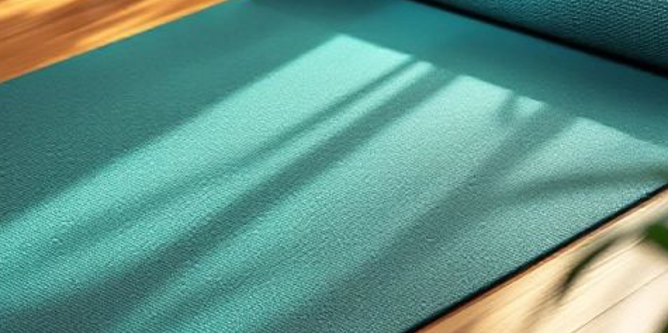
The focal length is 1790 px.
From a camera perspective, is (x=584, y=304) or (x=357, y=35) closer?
(x=584, y=304)

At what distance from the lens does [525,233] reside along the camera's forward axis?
247cm

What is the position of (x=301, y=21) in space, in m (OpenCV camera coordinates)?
(-0.06, -0.26, 3.21)

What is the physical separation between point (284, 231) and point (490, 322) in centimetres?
34

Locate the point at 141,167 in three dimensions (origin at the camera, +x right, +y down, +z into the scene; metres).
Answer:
(-0.28, 0.00, 2.61)

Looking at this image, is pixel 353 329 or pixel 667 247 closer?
pixel 667 247

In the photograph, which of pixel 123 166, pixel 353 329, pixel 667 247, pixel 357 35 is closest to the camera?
pixel 667 247

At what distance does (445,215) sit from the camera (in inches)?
98.8

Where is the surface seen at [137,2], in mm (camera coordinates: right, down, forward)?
(-365, -306, 3308)

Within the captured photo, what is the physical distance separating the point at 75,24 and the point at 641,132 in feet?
3.38

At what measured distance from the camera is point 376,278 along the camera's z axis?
2.33 meters

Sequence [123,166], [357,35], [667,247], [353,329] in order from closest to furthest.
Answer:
[667,247] < [353,329] < [123,166] < [357,35]

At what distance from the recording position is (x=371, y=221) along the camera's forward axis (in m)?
2.48

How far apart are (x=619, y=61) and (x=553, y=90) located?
0.20 m

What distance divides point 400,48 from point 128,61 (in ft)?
1.54

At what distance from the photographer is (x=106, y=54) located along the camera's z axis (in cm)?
304

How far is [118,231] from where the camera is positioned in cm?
242

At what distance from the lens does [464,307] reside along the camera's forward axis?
90.2 inches

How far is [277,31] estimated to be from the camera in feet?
10.4

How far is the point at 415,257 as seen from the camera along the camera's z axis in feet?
7.83

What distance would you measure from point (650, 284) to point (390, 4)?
1090 millimetres

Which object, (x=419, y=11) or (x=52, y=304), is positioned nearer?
(x=52, y=304)

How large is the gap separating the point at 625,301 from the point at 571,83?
735mm
